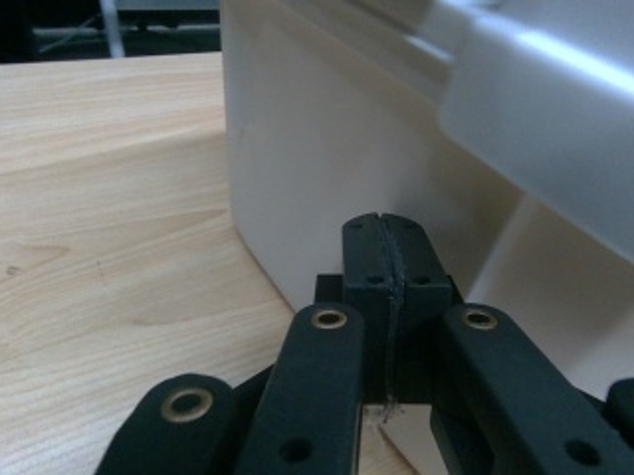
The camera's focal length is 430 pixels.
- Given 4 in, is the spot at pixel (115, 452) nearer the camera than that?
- Yes.
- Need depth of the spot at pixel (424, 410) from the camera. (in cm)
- Roughly 11 cm.
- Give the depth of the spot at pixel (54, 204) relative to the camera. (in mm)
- Roughly 218 mm.
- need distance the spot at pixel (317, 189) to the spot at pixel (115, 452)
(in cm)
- Roughly 10 cm.
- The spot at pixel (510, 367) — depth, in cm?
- Roughly 6 cm.
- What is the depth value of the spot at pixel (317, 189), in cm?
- Roughly 14 cm.
